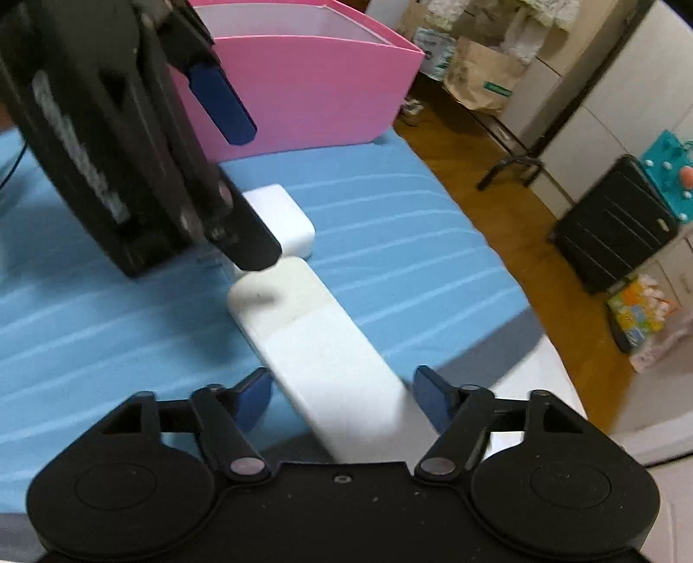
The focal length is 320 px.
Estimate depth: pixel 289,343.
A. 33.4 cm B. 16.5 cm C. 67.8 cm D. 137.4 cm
B. 16.5 cm
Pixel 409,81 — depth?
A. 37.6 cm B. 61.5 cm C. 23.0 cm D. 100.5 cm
C. 23.0 cm
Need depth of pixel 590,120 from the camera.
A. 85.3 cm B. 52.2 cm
A. 85.3 cm
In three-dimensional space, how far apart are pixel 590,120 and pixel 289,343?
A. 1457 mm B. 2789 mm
A. 1457 mm
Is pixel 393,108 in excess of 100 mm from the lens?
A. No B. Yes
B. Yes
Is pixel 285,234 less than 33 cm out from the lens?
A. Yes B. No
A. Yes
